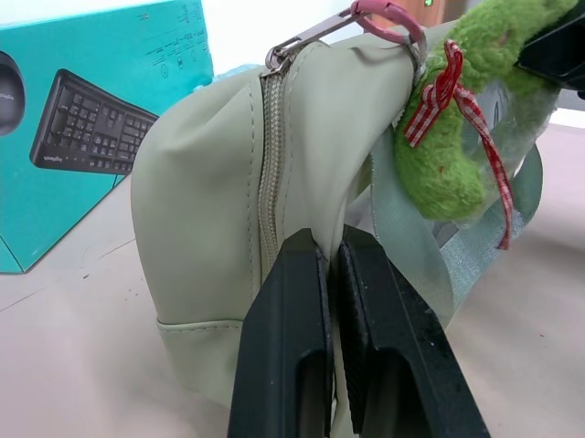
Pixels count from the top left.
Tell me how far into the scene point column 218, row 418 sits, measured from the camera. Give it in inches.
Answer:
7.0 inches
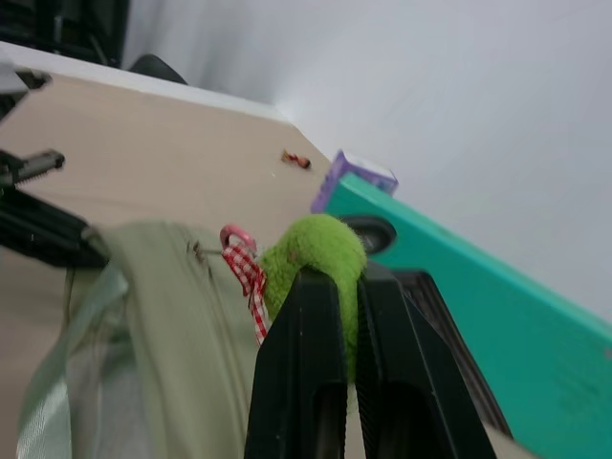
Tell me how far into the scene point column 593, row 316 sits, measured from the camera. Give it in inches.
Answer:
14.3 inches
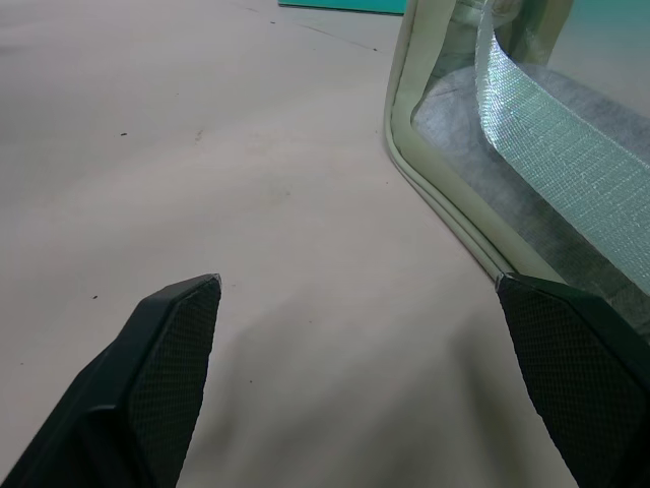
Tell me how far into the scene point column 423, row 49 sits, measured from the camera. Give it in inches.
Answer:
7.4 inches
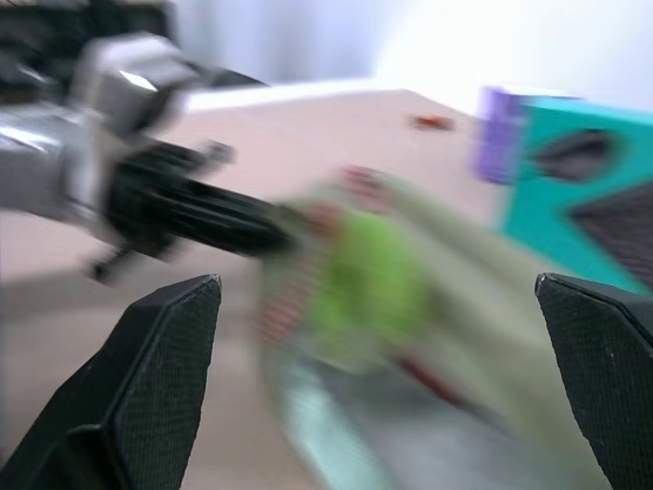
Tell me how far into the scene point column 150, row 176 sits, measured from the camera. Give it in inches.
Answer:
10.2 inches
